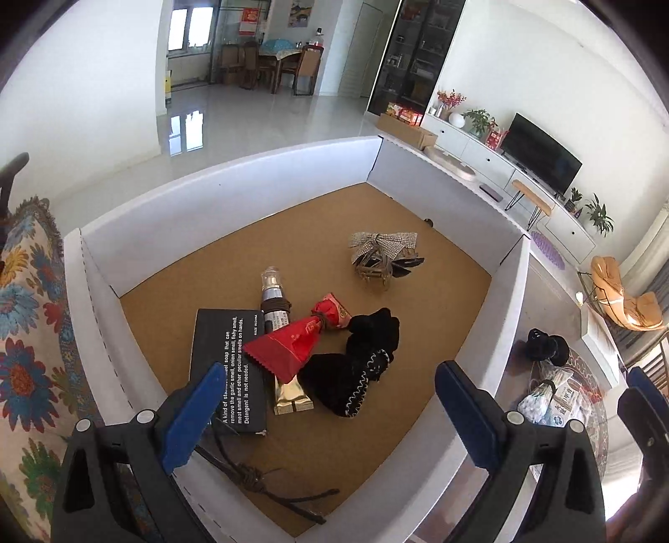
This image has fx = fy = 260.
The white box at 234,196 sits 26.0 cm from the camera.
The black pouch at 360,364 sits 19.6 cm from the camera.
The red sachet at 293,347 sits 19.6 cm from the camera.
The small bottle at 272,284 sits 25.0 cm from the camera.
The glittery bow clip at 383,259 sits 28.1 cm from the camera.
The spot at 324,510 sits 14.8 cm from the camera.
